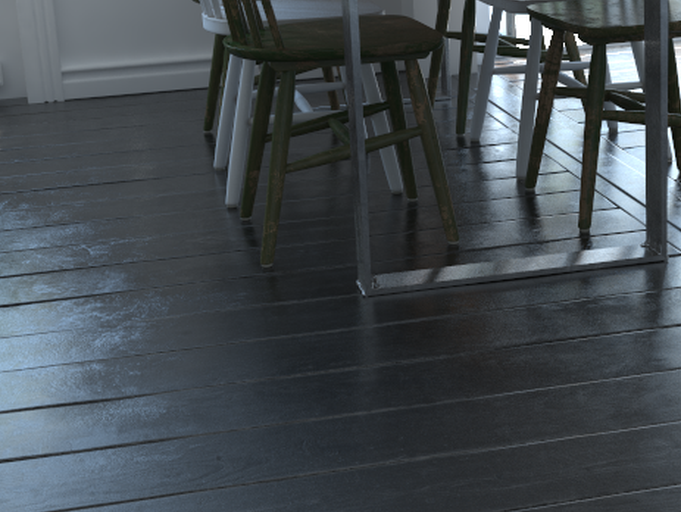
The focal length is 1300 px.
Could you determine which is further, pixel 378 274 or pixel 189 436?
pixel 378 274

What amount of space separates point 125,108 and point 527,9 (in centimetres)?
182

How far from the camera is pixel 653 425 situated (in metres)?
1.88

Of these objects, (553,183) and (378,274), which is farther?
(553,183)

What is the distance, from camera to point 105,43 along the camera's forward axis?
453 cm

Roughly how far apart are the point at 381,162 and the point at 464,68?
417 mm

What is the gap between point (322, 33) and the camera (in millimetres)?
2748

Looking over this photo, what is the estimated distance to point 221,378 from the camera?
2148 mm

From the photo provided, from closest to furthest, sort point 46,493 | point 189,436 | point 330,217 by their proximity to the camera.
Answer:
point 46,493
point 189,436
point 330,217

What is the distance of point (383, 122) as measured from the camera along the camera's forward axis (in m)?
3.10

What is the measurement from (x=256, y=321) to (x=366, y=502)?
715 mm

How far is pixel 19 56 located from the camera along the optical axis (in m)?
4.60

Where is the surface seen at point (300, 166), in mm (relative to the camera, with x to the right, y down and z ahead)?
(-81, -183, 2652)

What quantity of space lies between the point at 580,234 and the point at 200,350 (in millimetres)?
916

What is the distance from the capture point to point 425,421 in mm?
1947

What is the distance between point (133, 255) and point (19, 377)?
641 millimetres

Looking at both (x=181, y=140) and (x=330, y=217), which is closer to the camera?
(x=330, y=217)

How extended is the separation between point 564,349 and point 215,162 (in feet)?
5.01

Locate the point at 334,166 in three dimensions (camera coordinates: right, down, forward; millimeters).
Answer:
(-15, -237, 3428)

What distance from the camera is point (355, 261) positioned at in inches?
106

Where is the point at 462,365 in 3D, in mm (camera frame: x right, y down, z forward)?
(201, 179, 2135)

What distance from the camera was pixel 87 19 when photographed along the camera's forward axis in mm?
4491

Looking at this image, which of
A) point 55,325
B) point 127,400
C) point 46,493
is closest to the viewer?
point 46,493
